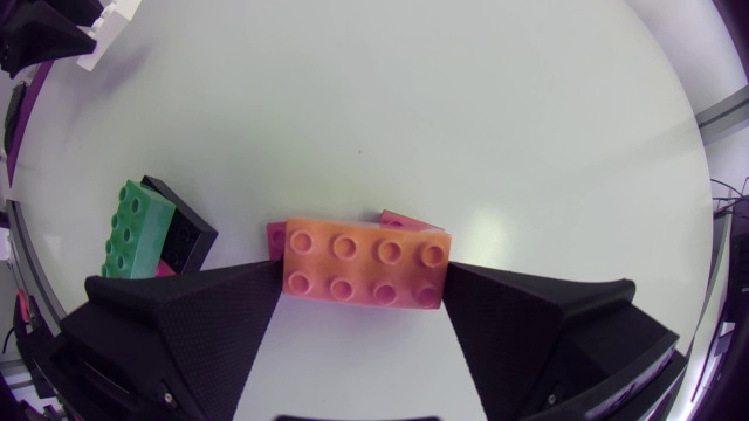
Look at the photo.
For the green brick seen at (142, 220) to be centred across the width of the image, it must move to the right.
In the frame, the green brick seen at (142, 220) relative to the orange brick seen at (357, 263) is on the left.
Since the green brick seen at (142, 220) won't move, the small pink brick seen at (276, 227) must go to the left in the image to meet it.
